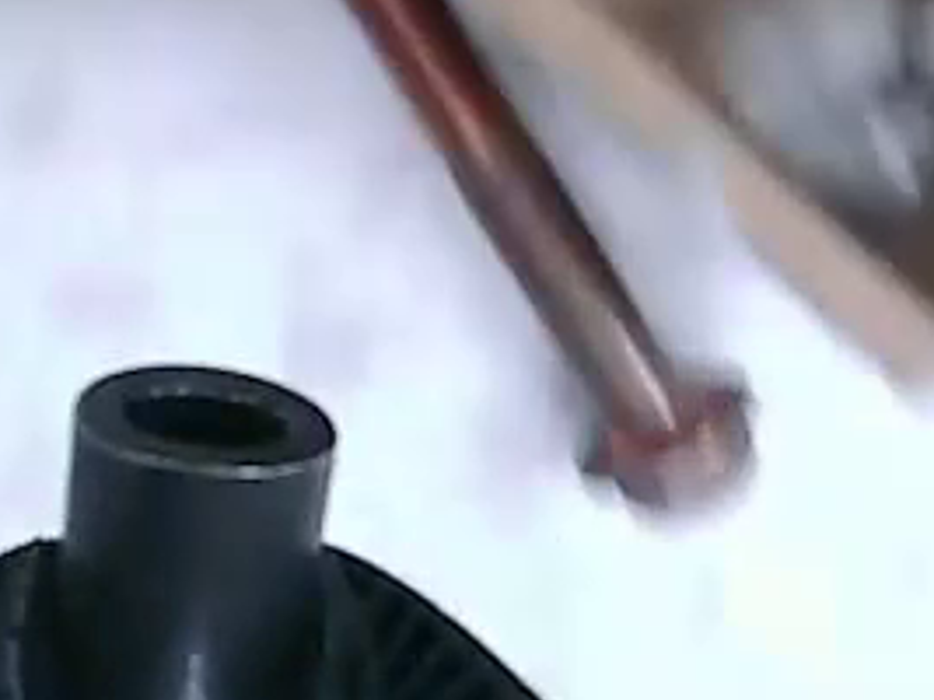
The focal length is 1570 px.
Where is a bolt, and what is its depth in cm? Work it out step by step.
Location: (676, 449)
Opposite edges: (371, 41), (716, 500)
Size in pixels = √((716 − 371)² + (500 − 41)²) = 574 px
Physical size ≈ 6.3 cm
Distance = focal length × physical size ÷ size in pixels = 1570 × 6.3 ÷ 574 = 17.2 cm
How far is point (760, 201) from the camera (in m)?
0.136
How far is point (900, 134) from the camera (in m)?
0.163
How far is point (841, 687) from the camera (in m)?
0.188
